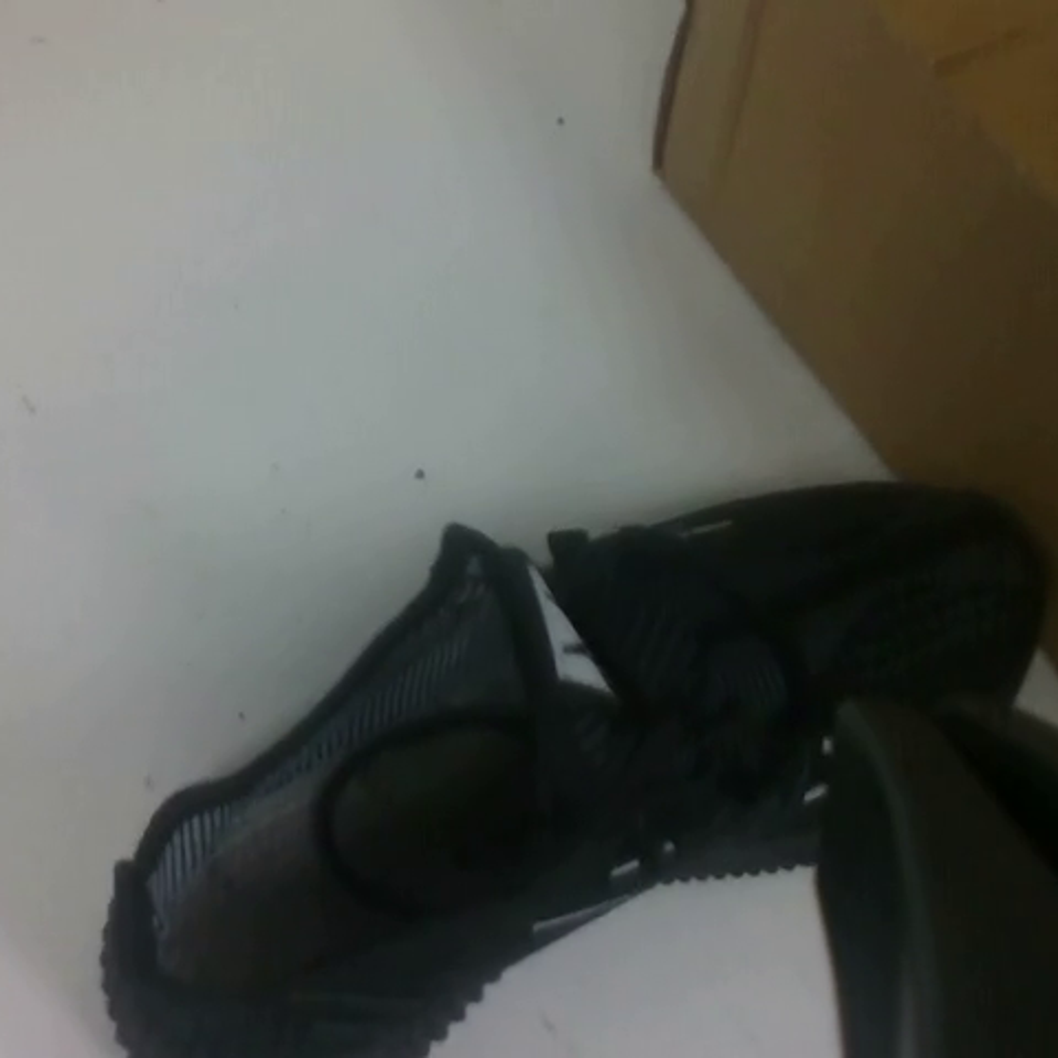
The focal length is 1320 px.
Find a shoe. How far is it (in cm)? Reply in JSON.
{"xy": [527, 759], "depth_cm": 34.2}
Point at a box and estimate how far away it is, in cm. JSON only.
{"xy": [909, 170], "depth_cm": 33.9}
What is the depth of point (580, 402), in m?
0.44
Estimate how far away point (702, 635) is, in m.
0.34
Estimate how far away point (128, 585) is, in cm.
41.2
